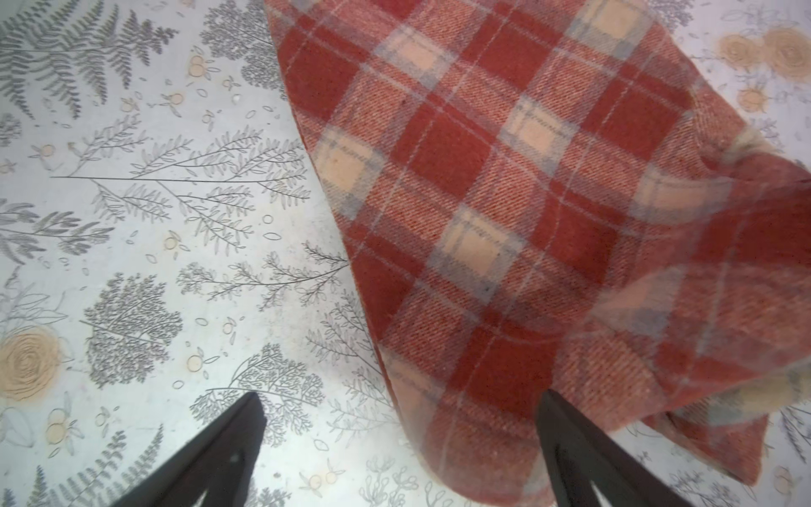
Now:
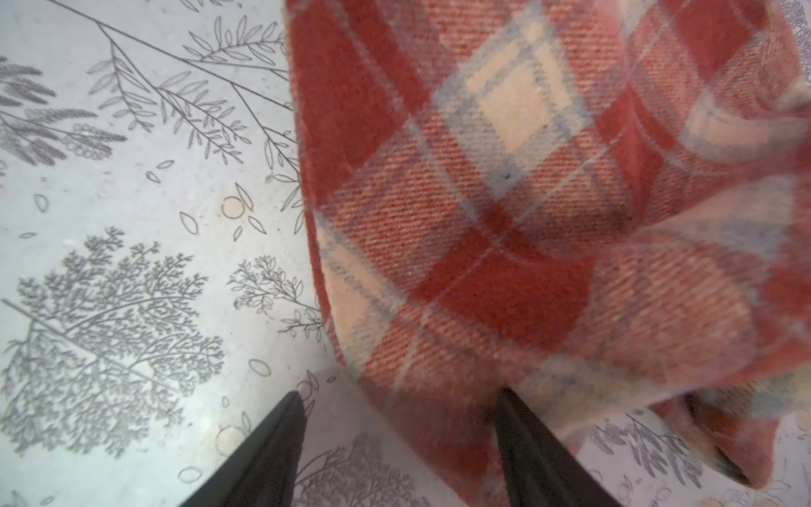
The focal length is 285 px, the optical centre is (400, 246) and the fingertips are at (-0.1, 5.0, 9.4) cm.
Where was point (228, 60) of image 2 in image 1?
[152, 169]
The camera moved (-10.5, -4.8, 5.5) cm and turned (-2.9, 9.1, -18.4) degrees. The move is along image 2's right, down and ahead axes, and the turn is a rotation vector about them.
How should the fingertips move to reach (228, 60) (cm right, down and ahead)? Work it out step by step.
Same point in image 1: (152, 169)
Lens distortion: small
Corrected for the turn = (152, 169) rotated by (2.9, -9.1, 18.4) degrees = (102, 42)
Disparity in x = 102 - 228 = -126 px
Pixels from centre = 102 - 400 = -298 px
Depth = (focal length * move right - pixels from centre * move ahead) / disparity = (285 * (-10.5) - (-298) * 5.5) / (-126) = (-2992.5 - (-1639)) / (-126) = -1353.5 / (-126) = 10.7 cm
Right of the camera: about -6.5 cm
Down from the camera: about -6.6 cm
From the fingertips = (right, down, depth) - fingertips = (-6.5, -6.6, 10.7) - (-0.1, 5.0, 9.4) = (-6.4, -11.6, 1.3) cm
Between the fingers? no
